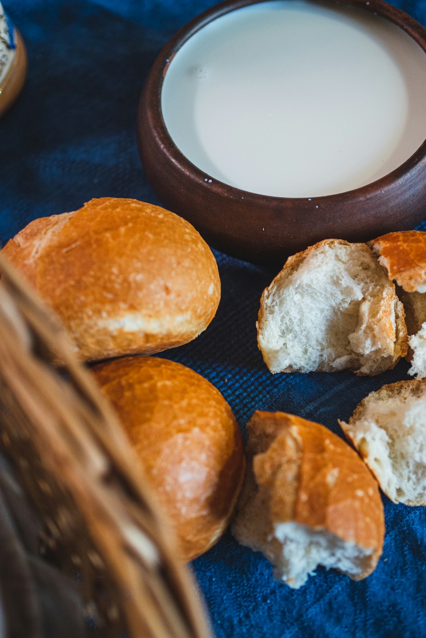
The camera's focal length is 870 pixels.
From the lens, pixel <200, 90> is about 44 cm away.
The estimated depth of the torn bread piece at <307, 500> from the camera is 32 cm.
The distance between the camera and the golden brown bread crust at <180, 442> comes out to 33 cm.
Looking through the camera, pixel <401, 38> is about 45 cm away.
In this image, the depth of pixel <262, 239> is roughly 40 cm.
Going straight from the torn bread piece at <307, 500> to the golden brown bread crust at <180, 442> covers 5 cm.
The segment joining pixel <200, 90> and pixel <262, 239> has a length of 9 cm.
